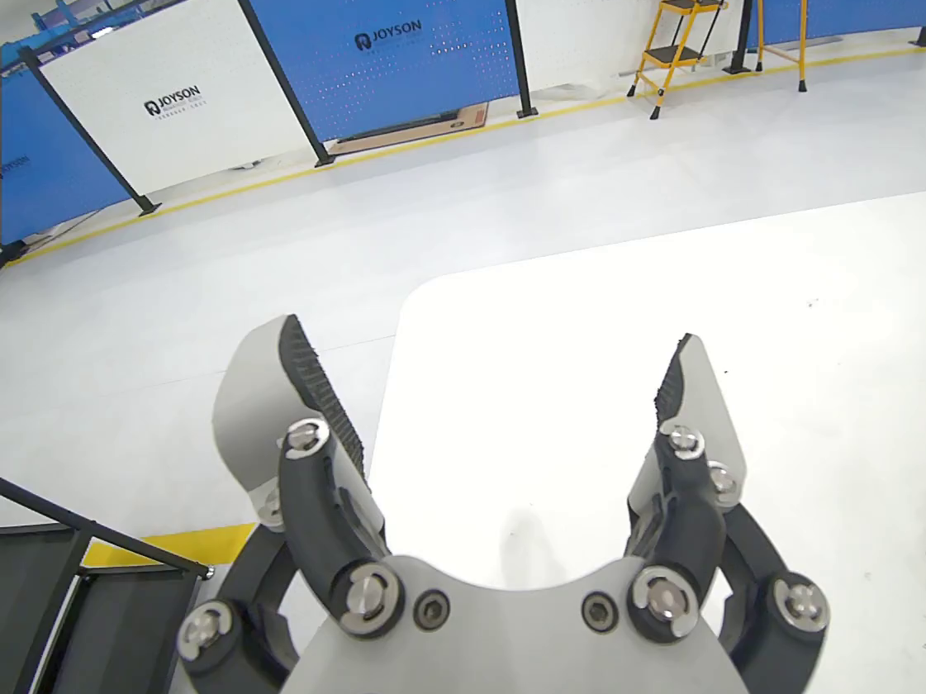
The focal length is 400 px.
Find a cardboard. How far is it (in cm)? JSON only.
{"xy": [472, 117], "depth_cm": 251.0}
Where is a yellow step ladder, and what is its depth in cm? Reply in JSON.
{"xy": [670, 57], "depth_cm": 213.7}
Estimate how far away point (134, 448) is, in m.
1.336
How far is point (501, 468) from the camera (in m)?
0.279
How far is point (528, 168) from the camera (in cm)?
208.8
